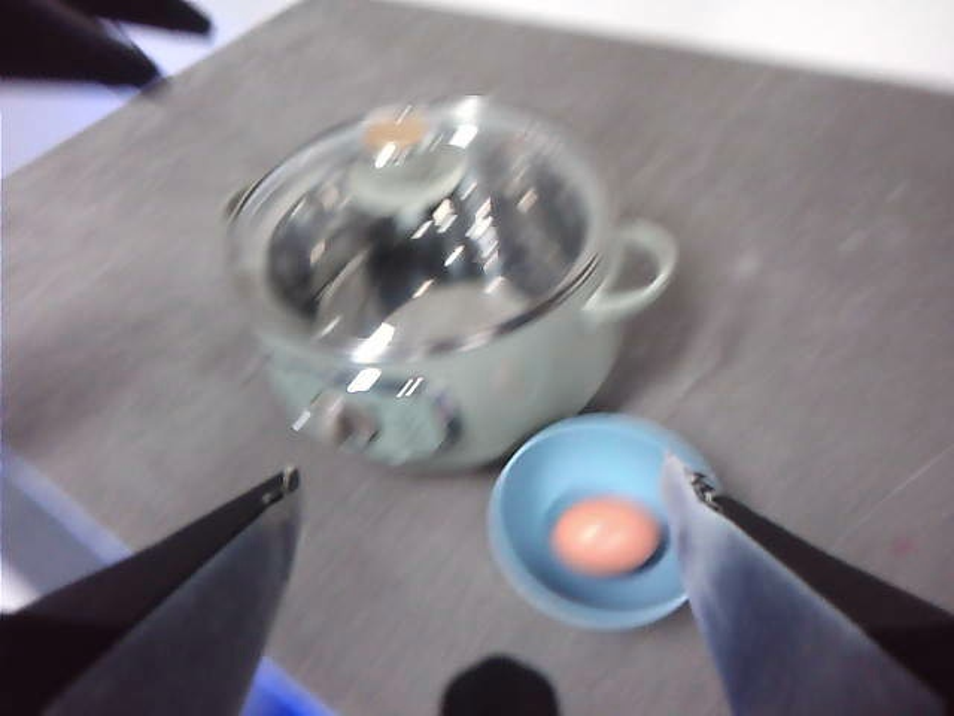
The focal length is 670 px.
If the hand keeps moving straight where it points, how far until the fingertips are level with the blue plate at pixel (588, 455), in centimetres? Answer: 24.4 cm
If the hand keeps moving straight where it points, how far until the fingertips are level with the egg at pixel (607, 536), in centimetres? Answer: 19.6 cm
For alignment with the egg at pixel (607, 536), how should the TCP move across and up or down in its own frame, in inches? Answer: right 2.6 in, then down 6.1 in
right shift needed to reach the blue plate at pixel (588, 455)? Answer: yep
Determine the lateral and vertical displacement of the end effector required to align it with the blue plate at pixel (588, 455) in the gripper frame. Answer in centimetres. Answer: right 6.1 cm, then down 13.2 cm
